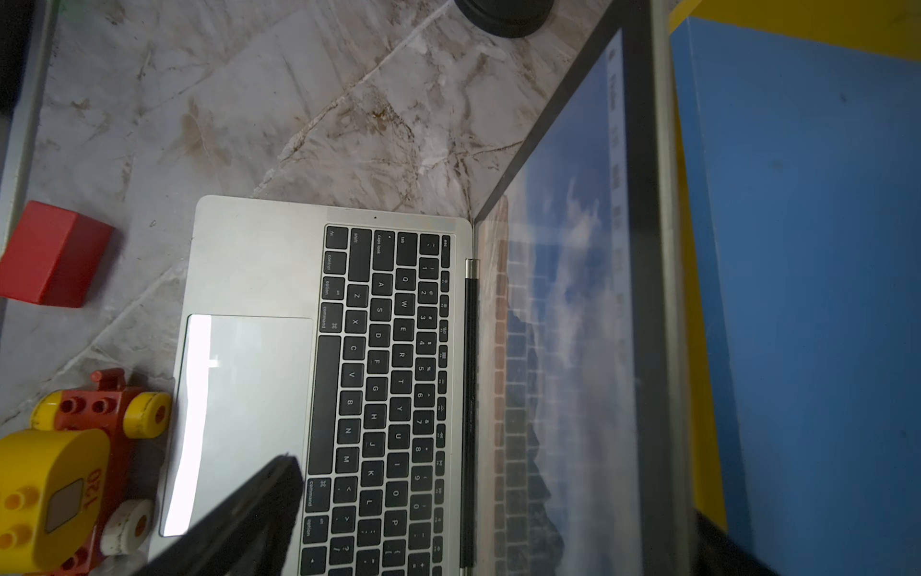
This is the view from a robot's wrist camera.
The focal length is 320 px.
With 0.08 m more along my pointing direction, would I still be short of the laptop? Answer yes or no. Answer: yes
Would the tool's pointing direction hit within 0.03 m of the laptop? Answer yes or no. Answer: no
